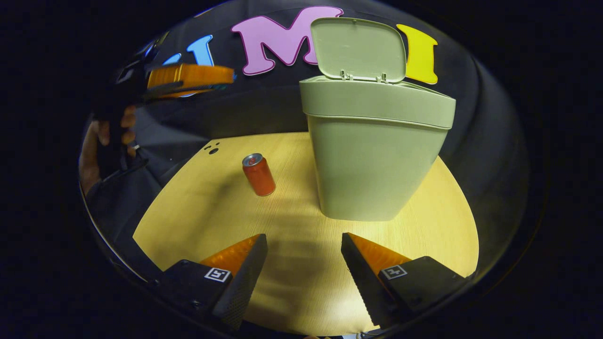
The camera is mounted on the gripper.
Operator: Which is the more distant of the orange pop can seen at 258,174 and the desk seen at 292,278?
Robot: orange pop can
Operator: 4.7 cm of clearance, enough for the orange pop can seen at 258,174? Write 1 for yes and 0 for no.
Robot: 0
